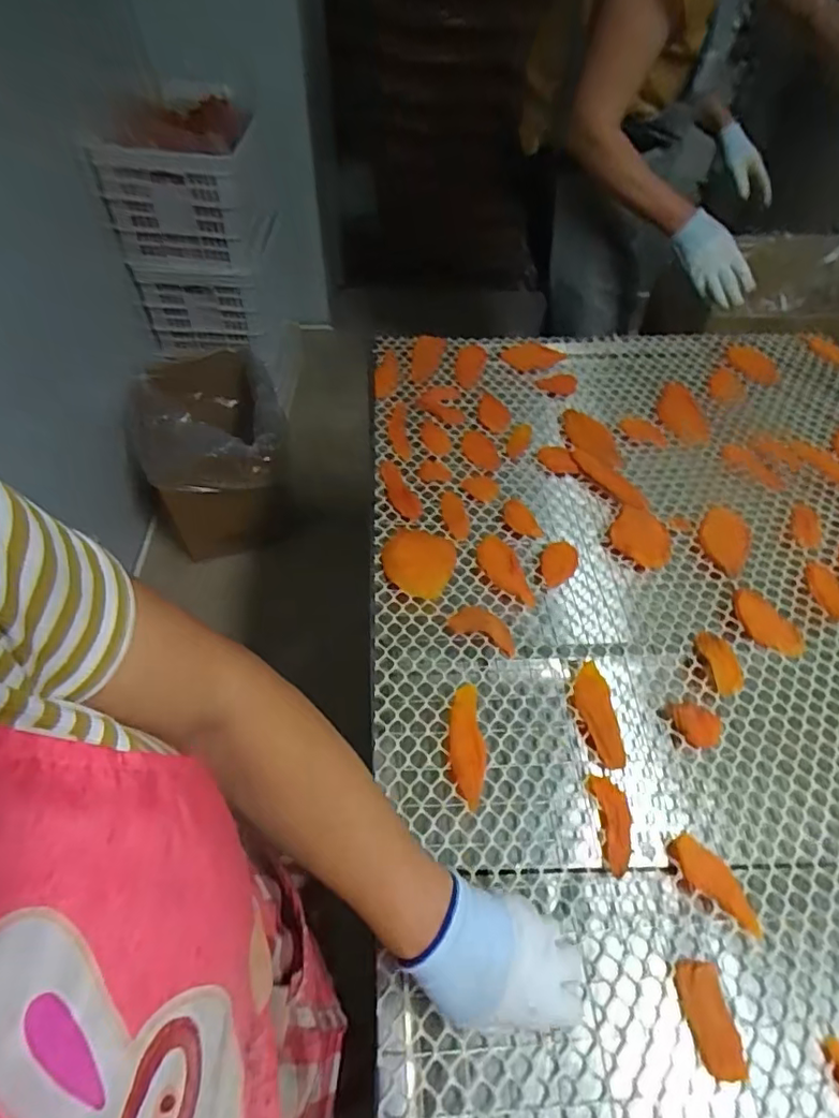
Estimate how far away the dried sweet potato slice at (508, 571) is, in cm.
70.6
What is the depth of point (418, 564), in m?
0.708
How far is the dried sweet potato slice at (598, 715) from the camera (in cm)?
59.2
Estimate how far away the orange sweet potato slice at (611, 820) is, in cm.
53.9
